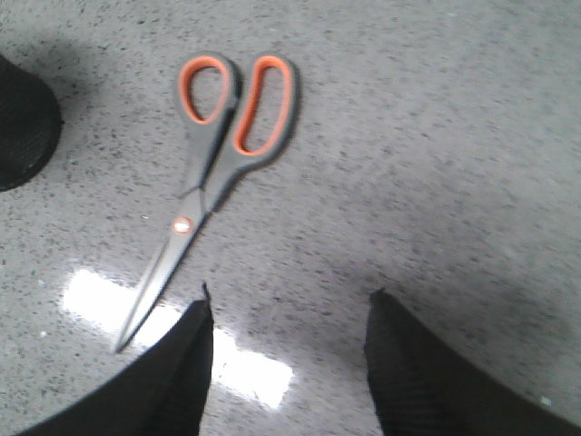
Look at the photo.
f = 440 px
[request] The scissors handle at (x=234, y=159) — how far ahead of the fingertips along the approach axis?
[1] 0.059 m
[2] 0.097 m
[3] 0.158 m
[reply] [3]
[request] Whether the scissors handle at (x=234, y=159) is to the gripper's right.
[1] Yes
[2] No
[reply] [2]
